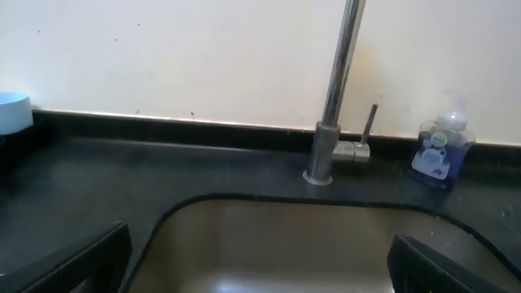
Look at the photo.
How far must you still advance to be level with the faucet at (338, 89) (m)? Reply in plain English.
Approx. 0.290 meters.
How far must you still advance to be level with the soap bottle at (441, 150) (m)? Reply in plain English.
Approx. 0.311 meters.
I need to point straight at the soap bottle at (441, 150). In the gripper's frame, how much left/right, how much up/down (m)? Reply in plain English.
The alignment correction needed for the soap bottle at (441, 150) in the tool frame is 0.289 meters right and 0.129 meters down.
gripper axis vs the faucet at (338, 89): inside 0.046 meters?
Nope
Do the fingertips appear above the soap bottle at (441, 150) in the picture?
Nope.
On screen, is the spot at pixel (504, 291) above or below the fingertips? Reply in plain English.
The spot at pixel (504, 291) appears below the fingertips in the picture.
